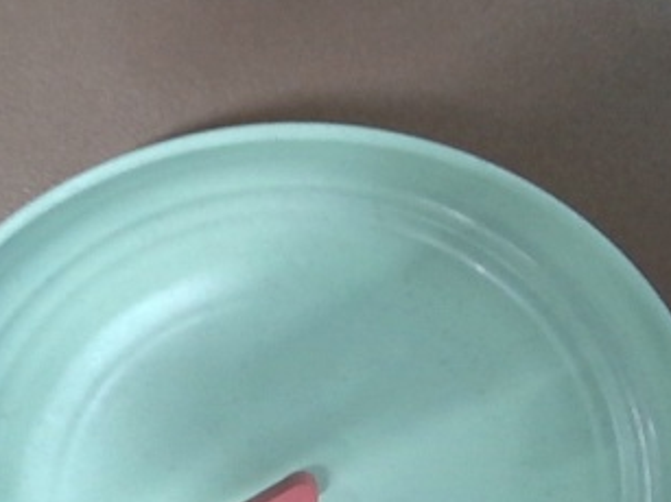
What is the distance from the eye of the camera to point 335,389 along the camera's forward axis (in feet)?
0.665

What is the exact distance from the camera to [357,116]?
19.8 centimetres

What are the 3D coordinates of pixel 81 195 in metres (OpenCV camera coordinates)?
(-0.050, -0.011, 0.169)

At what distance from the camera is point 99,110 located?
193 millimetres

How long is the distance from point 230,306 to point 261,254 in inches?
0.58

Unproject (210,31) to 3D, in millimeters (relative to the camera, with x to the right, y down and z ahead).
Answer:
(-28, -48, 192)

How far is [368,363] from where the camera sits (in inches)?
7.96

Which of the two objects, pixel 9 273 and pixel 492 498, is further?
pixel 492 498

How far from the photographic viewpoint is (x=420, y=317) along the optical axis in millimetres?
200

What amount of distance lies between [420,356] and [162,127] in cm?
8.0

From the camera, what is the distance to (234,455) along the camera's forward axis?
203mm

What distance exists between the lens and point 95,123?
0.193 m

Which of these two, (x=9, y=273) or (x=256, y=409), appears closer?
(x=9, y=273)

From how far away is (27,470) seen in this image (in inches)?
7.78

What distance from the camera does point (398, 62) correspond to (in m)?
0.197

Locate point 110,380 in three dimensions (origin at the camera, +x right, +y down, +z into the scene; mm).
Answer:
(-53, 31, 197)

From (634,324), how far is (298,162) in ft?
0.266

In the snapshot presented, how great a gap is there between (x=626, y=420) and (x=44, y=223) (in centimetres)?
13.8

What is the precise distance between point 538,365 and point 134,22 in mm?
121

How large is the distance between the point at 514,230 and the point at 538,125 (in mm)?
31
